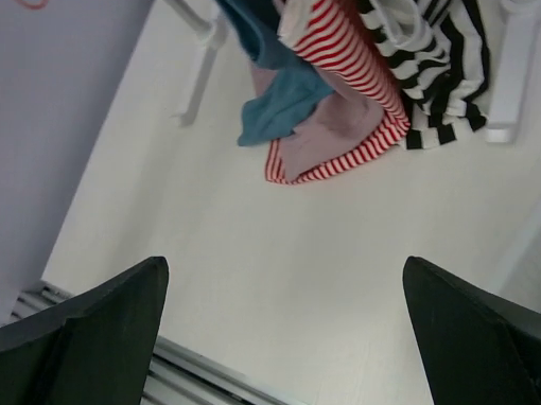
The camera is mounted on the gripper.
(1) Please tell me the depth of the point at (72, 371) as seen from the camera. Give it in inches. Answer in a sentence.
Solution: Looking through the camera, the point at (72, 371) is about 3.3 inches away.
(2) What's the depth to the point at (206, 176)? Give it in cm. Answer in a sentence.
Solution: The z-distance from the camera to the point at (206, 176) is 67.8 centimetres.
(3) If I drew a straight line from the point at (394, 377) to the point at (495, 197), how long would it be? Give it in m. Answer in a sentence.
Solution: The segment joining the point at (394, 377) and the point at (495, 197) has a length of 0.220 metres.
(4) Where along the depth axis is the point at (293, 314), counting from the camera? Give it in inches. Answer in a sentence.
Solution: The point at (293, 314) lies at roughly 20.3 inches from the camera.
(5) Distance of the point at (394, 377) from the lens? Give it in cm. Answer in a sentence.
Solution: The point at (394, 377) sits 42.7 centimetres from the camera.
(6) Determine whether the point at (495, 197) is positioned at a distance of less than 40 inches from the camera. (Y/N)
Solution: Y.
